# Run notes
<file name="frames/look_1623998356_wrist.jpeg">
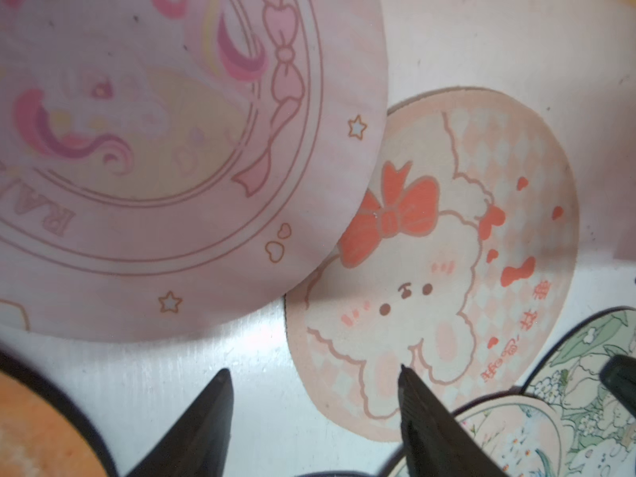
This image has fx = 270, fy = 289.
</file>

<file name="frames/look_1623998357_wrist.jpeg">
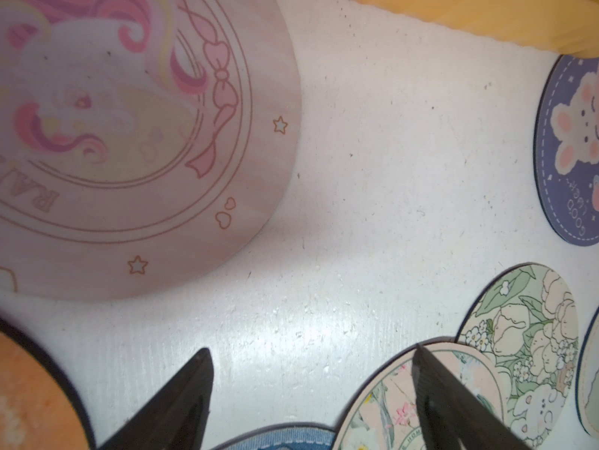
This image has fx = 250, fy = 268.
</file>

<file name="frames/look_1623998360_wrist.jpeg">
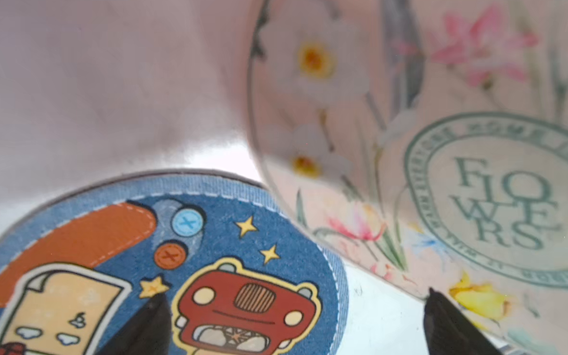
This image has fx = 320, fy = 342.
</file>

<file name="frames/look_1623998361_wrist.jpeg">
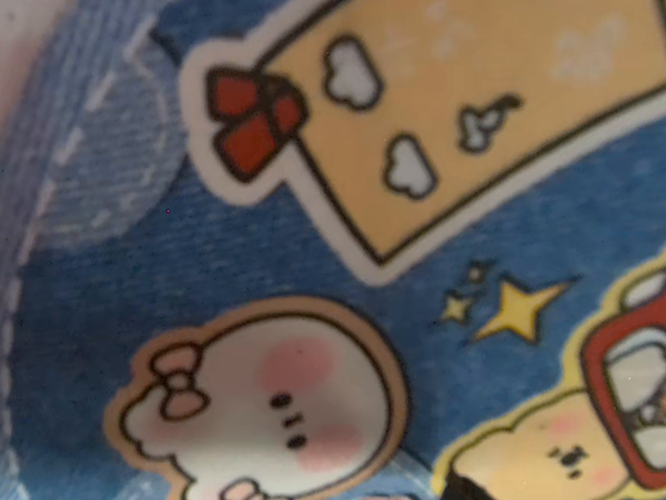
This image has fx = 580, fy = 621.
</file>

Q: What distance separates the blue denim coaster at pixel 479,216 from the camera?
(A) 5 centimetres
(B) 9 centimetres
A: (B)
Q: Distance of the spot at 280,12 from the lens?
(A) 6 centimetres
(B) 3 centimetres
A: (A)
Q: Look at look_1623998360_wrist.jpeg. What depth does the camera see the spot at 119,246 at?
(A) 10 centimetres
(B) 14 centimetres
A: (B)
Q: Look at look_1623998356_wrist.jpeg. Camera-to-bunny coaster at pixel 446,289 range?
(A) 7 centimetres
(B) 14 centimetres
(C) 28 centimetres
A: (B)
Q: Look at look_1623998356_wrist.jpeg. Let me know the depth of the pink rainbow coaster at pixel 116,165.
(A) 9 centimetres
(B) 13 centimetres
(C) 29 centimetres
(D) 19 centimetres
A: (A)
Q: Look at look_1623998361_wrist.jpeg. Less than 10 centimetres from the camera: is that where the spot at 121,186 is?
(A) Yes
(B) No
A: (A)
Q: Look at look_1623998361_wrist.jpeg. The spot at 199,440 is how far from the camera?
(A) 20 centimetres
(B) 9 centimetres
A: (B)
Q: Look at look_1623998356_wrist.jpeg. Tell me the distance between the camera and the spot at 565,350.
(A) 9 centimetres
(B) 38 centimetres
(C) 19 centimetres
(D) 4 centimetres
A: (C)
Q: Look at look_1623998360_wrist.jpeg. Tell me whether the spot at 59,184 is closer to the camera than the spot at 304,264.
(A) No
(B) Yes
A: (B)
